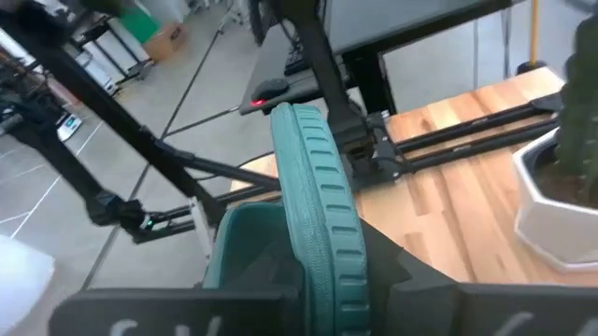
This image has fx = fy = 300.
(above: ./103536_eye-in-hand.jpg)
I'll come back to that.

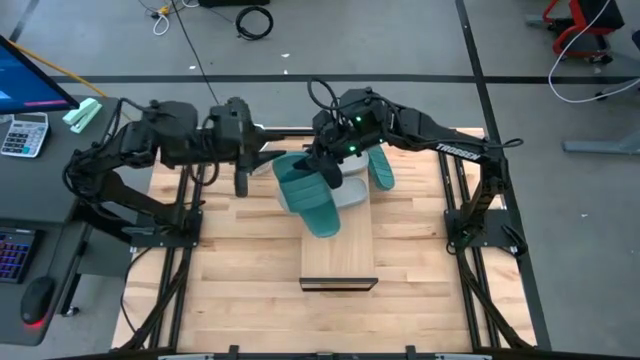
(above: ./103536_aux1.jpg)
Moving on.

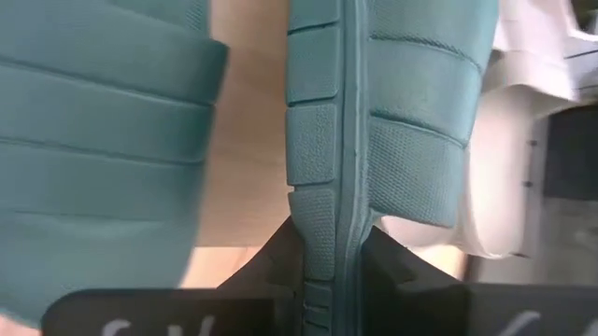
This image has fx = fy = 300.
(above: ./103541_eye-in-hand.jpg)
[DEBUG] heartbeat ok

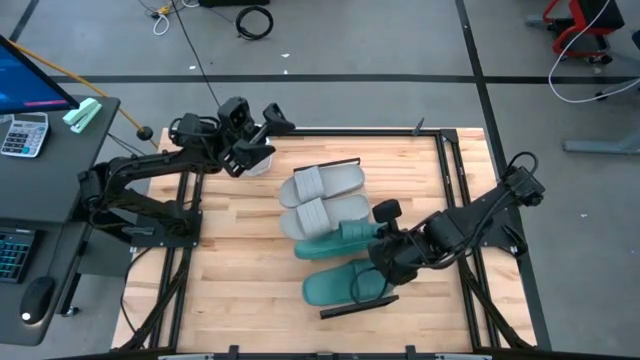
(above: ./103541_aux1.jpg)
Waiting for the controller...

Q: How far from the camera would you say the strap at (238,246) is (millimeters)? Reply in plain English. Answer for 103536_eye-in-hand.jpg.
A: Approximately 147 millimeters.
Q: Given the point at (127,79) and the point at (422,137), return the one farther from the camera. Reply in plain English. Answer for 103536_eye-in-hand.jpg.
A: The point at (127,79) is deeper.
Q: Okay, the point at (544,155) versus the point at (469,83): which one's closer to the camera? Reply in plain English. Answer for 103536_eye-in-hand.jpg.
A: I'd say the point at (544,155).
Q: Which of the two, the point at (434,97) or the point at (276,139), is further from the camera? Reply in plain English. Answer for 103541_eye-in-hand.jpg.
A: The point at (276,139) lies farther out.
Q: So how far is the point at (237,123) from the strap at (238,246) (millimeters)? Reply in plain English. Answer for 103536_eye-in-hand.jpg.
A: I'd say 2799 millimeters.
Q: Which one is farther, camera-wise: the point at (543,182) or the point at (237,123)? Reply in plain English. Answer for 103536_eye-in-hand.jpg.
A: Looks like the point at (237,123).
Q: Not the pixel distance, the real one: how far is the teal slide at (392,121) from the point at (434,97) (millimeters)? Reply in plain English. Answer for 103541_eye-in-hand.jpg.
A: ~13 millimeters
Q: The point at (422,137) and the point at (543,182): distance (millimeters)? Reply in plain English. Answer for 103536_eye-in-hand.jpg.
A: Approximately 284 millimeters.
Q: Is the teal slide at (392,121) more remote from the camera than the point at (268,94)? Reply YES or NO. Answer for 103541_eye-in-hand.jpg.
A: NO
